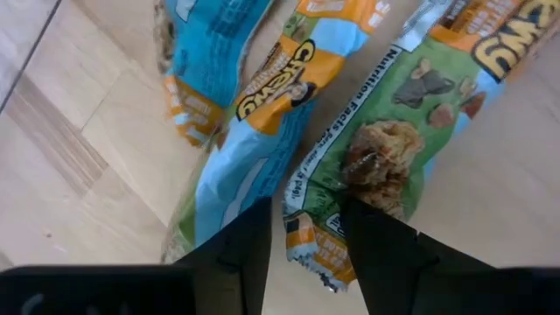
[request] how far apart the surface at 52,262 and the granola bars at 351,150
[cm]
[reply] 16.3 centimetres
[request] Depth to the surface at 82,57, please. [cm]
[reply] 12.2 centimetres
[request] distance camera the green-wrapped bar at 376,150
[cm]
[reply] 8.7 centimetres
